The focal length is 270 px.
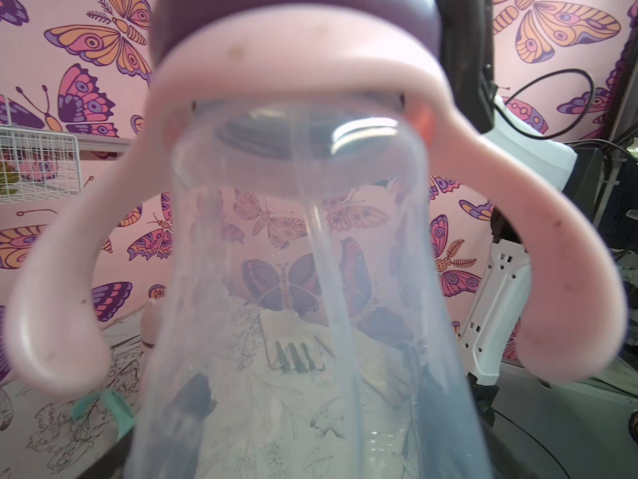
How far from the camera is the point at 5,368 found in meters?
0.480

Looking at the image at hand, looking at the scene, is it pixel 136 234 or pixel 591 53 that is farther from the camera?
pixel 136 234

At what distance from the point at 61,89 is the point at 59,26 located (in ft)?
0.344

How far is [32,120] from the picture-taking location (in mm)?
470

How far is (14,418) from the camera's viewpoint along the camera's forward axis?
41.0 cm

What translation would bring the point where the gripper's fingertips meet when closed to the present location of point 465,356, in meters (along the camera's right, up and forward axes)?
(0.216, -0.112, 0.306)

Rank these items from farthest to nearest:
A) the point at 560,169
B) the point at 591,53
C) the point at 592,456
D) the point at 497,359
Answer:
the point at 591,53
the point at 592,456
the point at 497,359
the point at 560,169

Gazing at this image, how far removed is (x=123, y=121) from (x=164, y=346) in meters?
0.756

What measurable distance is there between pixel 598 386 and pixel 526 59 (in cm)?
70.0

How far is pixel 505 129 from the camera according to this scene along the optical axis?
0.277 metres

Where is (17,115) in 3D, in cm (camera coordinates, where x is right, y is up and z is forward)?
(-52.6, 20.2, 45.0)

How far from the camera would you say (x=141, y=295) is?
0.745 m

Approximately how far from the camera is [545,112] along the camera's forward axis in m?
0.585

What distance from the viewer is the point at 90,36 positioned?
53.1cm

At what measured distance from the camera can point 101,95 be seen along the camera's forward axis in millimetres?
567

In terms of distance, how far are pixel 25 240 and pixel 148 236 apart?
0.273m

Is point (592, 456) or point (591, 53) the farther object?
point (591, 53)

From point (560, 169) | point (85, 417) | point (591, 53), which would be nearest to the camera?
point (560, 169)

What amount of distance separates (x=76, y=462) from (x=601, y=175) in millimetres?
774

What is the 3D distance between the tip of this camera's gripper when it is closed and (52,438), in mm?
543

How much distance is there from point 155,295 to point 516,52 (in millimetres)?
1073

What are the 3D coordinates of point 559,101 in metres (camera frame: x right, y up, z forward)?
(0.509, 0.275, 0.577)

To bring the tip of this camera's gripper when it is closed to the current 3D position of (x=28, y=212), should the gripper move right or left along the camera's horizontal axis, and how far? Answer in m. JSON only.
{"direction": "left", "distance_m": 0.544}

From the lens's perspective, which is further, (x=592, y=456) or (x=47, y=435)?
(x=592, y=456)

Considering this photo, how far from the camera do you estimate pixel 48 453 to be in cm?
37.4

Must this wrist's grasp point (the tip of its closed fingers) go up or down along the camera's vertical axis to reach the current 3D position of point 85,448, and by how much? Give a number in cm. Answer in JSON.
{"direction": "down", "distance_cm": 23.6}

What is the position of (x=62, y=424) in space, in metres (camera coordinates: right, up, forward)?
(-0.400, -0.270, 0.411)
